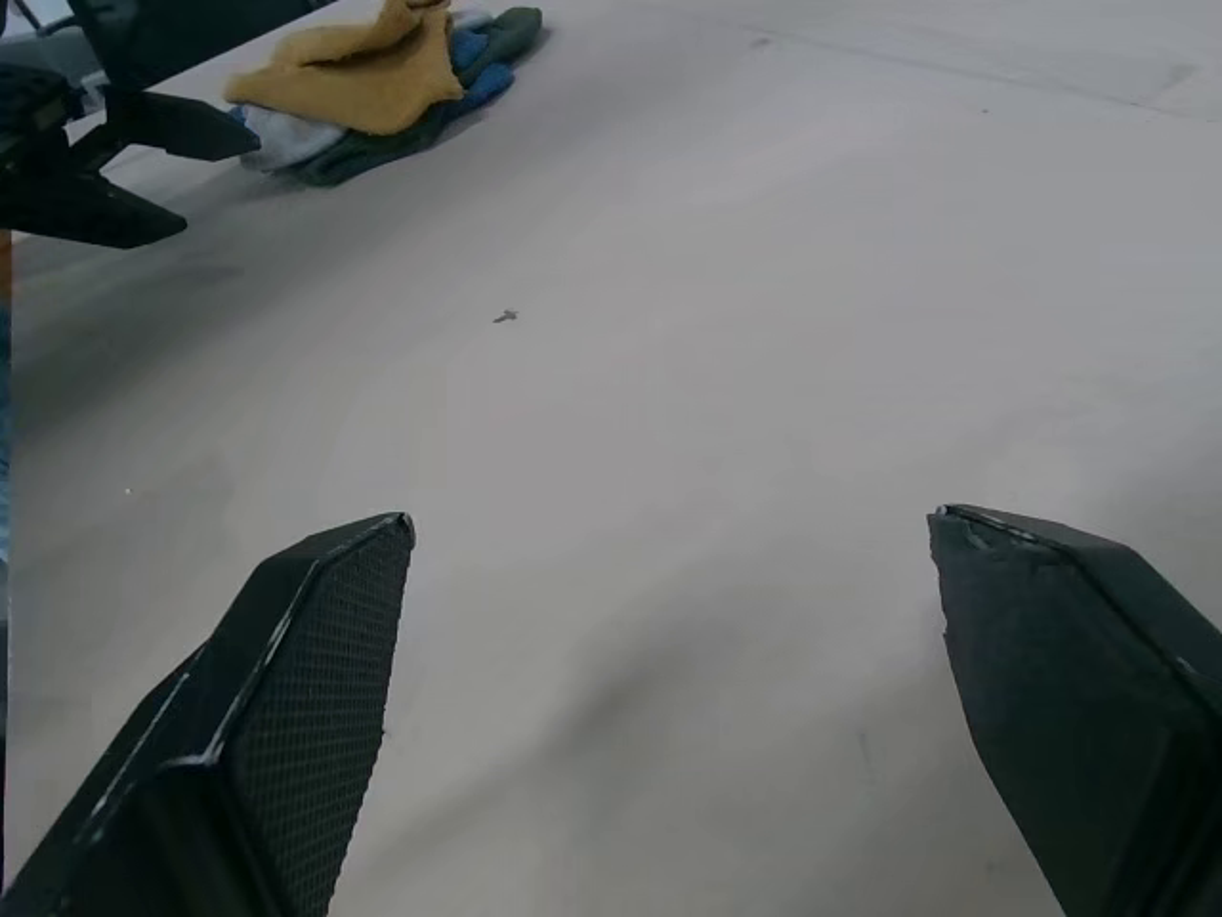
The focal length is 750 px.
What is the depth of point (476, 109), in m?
0.41
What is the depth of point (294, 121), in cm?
38.3
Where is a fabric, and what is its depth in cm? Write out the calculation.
Pixel: (291, 138)
Edges: (283, 166), (295, 116)
Size in the image = sqrt((295 - 283)**2 + (166 - 116)**2) = 51 px
Physical size ~ 2.6 cm
Distance = focal length * physical size / size in the image = 750 * 2.6 / 51 = 38.2 cm
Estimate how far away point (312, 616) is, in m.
0.07
